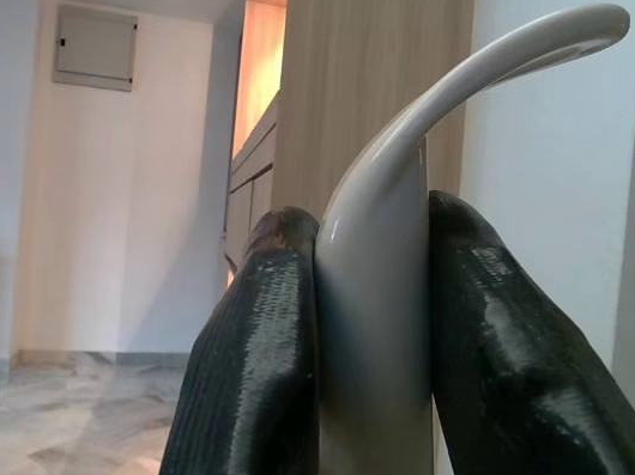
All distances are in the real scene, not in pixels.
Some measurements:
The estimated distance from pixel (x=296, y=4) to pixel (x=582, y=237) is 72.0 cm.
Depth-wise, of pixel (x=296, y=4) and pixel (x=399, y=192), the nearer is pixel (x=399, y=192).
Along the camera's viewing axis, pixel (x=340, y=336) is 7.7 cm out.
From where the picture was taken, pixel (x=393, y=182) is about 7.5 cm away.
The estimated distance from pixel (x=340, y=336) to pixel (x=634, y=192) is 82.6 cm.
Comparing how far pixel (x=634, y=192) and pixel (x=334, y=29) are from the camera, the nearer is pixel (x=634, y=192).
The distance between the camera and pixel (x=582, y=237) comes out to 81.1 cm.
